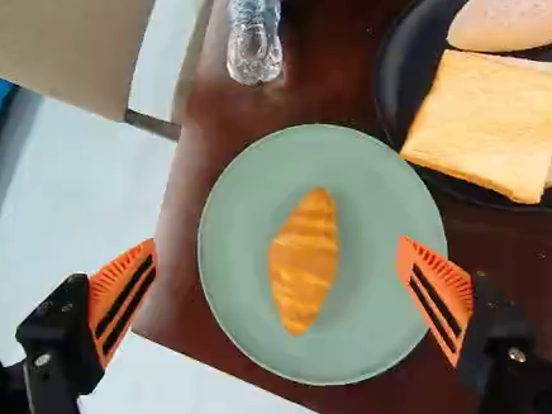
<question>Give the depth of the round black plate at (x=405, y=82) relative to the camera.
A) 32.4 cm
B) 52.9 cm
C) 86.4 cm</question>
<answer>A)</answer>
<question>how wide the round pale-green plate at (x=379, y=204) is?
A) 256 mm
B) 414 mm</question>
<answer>A)</answer>
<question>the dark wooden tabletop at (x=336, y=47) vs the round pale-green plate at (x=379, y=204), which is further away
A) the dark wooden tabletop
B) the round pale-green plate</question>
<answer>A)</answer>
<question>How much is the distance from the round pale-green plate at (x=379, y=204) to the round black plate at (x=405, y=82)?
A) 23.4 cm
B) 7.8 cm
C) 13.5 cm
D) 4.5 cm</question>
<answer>C)</answer>
